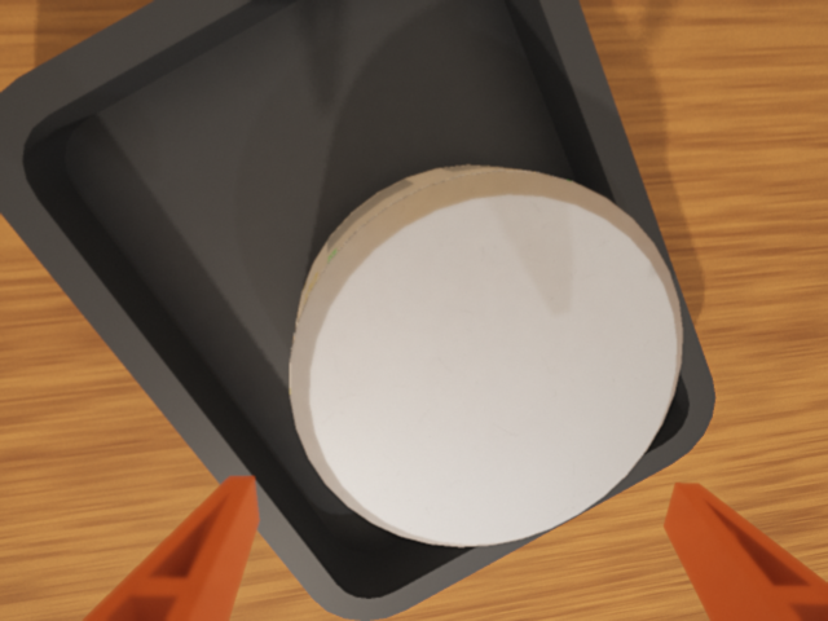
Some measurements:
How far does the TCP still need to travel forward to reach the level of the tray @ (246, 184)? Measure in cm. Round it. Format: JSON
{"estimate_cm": 6}

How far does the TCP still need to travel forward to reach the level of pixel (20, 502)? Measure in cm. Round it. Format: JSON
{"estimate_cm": 4}

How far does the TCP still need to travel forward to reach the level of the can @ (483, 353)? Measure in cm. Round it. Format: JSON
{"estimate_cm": 3}

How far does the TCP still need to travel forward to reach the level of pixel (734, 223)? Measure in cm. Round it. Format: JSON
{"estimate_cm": 8}

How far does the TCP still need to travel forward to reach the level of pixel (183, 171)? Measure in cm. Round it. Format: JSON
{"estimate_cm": 6}

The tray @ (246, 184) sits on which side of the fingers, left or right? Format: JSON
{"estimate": "left"}

